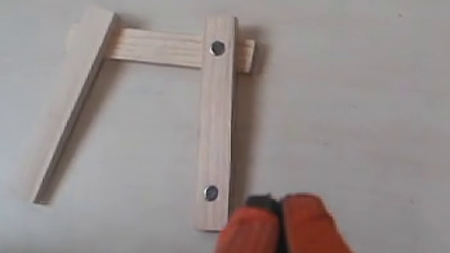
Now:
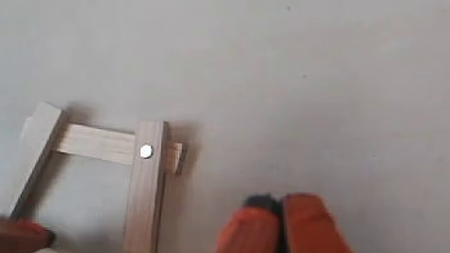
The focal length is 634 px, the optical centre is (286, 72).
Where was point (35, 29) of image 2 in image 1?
out of view
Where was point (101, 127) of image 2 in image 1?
[160, 30]
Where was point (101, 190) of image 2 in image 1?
[153, 95]
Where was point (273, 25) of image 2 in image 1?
out of view
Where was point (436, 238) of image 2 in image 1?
out of view
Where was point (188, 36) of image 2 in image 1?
out of view
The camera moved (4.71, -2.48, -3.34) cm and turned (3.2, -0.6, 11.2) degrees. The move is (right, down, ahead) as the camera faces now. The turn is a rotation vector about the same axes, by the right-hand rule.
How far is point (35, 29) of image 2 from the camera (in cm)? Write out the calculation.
Match in image 1: out of view, so can't triangulate
Estimated depth ≈ 43.7 cm
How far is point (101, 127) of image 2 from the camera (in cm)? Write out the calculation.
Match in image 1: (160, 30)
Lens distortion: small
With the camera's turn undone = (160, 30) rotated by (-3.2, 0.6, -11.2) degrees = (165, 90)
Disparity in x = 165 − 101 = 64 px
Pixels from centre = 165 − 286 = -121 px
Depth = (focal length × move right − pixels from centre × move ahead) / disparity = (634 × 4.71 − (-121) × (-3.34)) / 64 = (2986.14 − 404.14) / 64 = 2582 / 64 = 40.3 cm
